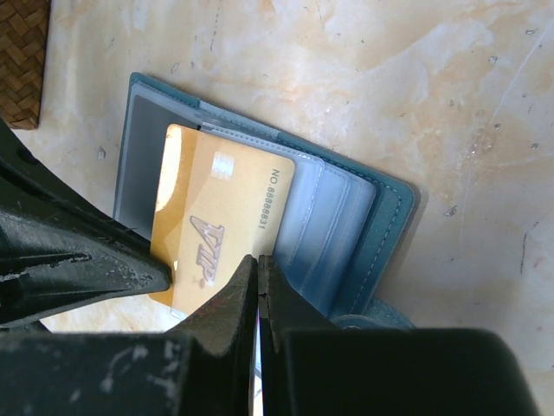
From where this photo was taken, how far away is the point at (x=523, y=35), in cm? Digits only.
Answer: 10.0
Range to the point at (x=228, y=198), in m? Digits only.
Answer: 0.150
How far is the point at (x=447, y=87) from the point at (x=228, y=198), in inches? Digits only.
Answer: 3.4
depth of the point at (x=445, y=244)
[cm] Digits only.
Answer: 11.6
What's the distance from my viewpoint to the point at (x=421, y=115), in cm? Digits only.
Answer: 11.7
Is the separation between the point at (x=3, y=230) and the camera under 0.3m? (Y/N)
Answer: Y
